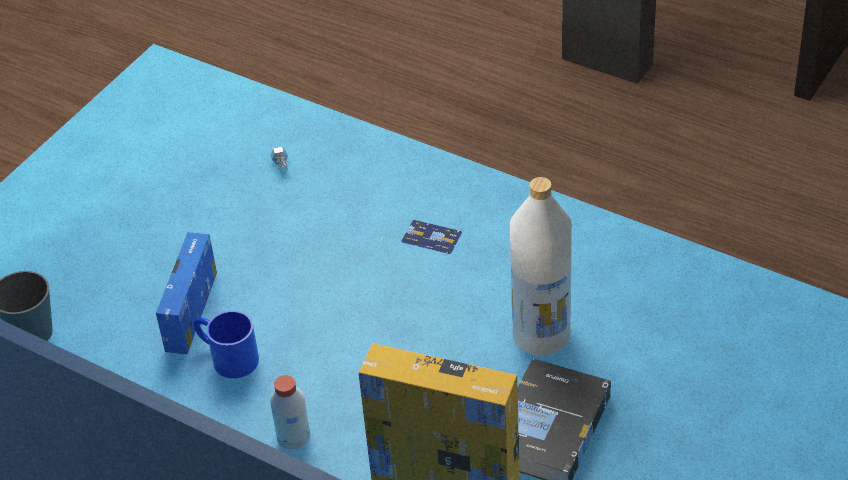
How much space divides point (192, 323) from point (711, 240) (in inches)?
54.44

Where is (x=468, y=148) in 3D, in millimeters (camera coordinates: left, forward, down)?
(-100, 3858, -206)

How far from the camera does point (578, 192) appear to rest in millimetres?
3738

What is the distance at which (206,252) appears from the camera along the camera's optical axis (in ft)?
8.74

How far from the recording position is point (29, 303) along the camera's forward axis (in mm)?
2664

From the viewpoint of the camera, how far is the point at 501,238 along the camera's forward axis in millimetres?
2756

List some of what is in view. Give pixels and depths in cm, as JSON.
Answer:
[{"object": "mug", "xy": [230, 343], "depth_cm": 261.8}, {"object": "cup", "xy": [26, 303], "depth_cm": 266.3}]

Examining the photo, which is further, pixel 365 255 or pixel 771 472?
pixel 365 255

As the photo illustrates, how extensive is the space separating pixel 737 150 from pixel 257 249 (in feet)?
4.70

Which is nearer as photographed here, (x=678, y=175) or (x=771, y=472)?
(x=771, y=472)

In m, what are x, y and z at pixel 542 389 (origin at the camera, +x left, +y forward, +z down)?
(-0.172, 2.484, 0.216)

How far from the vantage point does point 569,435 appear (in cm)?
242.2

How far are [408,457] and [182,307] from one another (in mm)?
478

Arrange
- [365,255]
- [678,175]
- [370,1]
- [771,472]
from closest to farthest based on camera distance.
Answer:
[771,472]
[365,255]
[678,175]
[370,1]

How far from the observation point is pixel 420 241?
2.76 m

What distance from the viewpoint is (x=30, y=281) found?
2637 mm

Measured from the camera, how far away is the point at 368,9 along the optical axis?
4240 millimetres

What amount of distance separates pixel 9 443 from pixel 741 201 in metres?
1.98
